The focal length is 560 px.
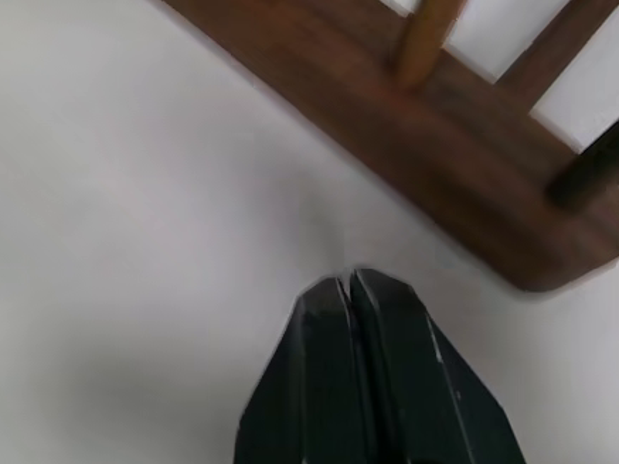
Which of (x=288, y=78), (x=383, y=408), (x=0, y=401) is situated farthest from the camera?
(x=288, y=78)

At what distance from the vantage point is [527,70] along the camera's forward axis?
0.467 ft

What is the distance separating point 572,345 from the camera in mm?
114

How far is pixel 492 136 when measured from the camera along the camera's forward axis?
4.97 inches

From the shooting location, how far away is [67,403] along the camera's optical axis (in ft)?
0.307

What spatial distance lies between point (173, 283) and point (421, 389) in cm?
5.9

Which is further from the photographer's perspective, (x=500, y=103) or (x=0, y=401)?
(x=500, y=103)

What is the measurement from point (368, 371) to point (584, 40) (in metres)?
0.124

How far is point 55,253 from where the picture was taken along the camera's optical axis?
10.5 cm

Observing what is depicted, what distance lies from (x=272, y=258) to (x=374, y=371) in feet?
0.160

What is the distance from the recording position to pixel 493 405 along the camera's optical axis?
71 millimetres

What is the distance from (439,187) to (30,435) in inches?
3.64

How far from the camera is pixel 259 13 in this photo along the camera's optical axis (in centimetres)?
12.7

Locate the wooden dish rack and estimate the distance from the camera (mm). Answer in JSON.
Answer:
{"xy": [411, 119], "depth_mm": 123}

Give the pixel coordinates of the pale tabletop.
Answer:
(29, 191)

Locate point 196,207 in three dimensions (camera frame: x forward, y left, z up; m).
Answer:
(0.113, 0.023, 0.005)

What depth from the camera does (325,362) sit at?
0.068 m

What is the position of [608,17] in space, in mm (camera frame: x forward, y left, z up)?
(155, -81, 59)
